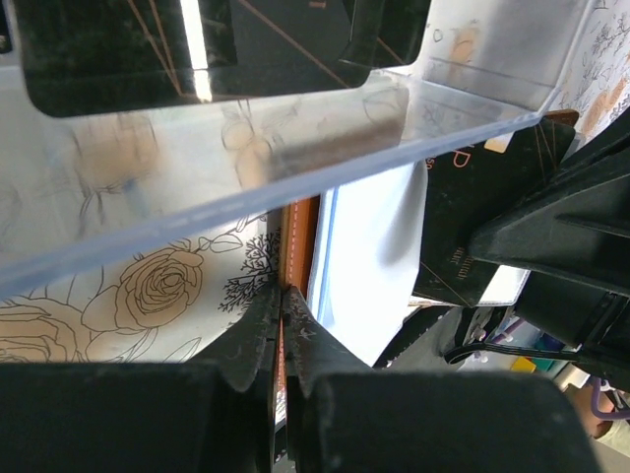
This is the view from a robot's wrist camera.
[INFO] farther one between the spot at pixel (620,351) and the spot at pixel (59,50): the spot at pixel (620,351)
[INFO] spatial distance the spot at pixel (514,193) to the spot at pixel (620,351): 22.6 cm
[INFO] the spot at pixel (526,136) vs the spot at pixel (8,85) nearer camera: the spot at pixel (8,85)
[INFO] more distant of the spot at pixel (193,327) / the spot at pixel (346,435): the spot at pixel (193,327)
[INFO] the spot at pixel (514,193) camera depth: 17.7 cm
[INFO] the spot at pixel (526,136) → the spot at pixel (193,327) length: 14.1 cm
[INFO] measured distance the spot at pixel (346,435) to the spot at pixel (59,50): 4.2 cm
